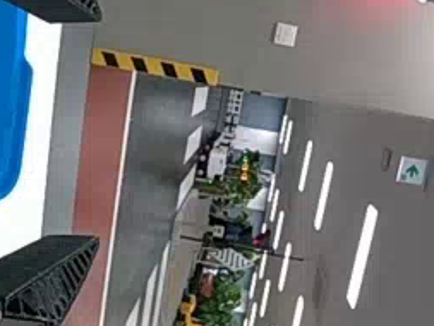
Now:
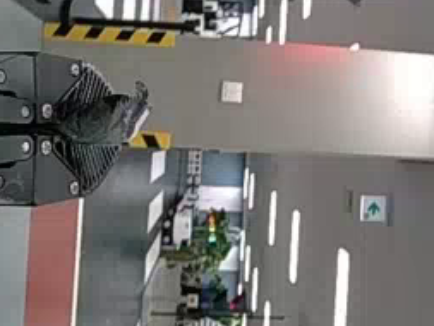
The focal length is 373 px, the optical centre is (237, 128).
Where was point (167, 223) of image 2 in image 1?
[202, 157]
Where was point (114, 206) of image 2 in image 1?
[155, 135]
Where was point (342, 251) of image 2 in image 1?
[371, 208]
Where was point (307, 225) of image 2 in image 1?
[339, 178]
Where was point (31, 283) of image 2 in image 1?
[79, 195]
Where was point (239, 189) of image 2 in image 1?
[275, 134]
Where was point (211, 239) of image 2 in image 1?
[243, 178]
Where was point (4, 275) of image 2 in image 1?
[57, 184]
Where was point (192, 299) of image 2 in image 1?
[219, 230]
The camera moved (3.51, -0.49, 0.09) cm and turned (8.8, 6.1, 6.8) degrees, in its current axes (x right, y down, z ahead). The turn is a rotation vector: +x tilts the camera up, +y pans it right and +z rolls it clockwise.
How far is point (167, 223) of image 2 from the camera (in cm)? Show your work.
Same point in image 1: (202, 157)
Lens distortion: small
With the camera's turn undone = (202, 157) rotated by (-8.8, -6.1, -6.8) degrees = (167, 223)
Shift in x = 167 - 167 = 0 px, too small to triangulate
Depth by eye ≈ 910.7 cm
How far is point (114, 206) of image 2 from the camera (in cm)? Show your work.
Same point in image 1: (155, 135)
Lens distortion: small
With the camera's turn undone = (155, 135) rotated by (-8.8, -6.1, -6.8) degrees = (115, 207)
Shift in x = 115 - 114 = 1 px, too small to triangulate
Depth by eye ≈ 427.1 cm
